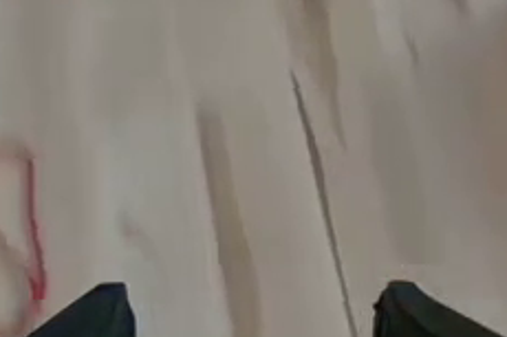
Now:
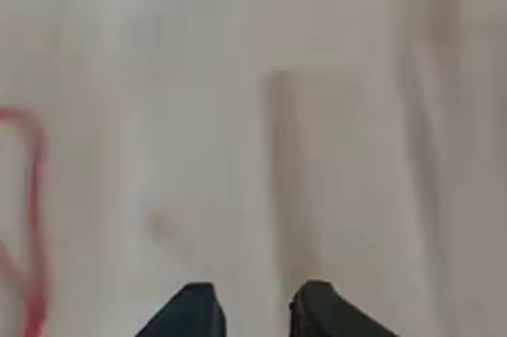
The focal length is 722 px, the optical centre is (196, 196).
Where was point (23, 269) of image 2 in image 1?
[26, 261]
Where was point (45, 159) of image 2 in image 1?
[37, 179]
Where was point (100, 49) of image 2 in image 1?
[73, 97]
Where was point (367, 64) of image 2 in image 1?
[271, 97]
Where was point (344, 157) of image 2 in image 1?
[259, 163]
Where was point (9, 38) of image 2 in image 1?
[4, 92]
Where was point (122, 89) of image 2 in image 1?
[92, 124]
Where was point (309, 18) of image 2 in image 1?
[227, 66]
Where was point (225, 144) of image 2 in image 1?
[171, 159]
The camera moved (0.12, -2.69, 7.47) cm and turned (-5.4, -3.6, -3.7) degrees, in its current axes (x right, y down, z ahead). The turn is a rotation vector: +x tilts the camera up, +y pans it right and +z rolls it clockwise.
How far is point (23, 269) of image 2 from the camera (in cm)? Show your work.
In image 1: (26, 261)
Lens distortion: small
With the camera's turn undone = (26, 261) rotated by (5.4, 3.6, 3.7) degrees = (72, 183)
Shift in y = 183 − 269 = -86 px
Pixels from centre = 183 − 196 = -13 px
Depth = (focal length × move down − pixels from centre × move ahead) / shift = (722 × (-2.69) − (-13) × 7.47) / (-86) = (-1942.18 − (-97.11)) / (-86) = -1845.07 / (-86) = 21.5 cm
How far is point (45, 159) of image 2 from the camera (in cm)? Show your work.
In image 1: (37, 179)
Lens distortion: small
With the camera's turn undone = (37, 179) rotated by (5.4, 3.6, 3.7) degrees = (87, 102)
Shift in y = 102 − 159 = -57 px
Pixels from centre = 102 − 196 = -94 px
Depth = (focal length × move down − pixels from centre × move ahead) / shift = (722 × (-2.69) − (-94) × 7.47) / (-57) = (-1942.18 − (-702.18)) / (-57) = -1240 / (-57) = 21.8 cm
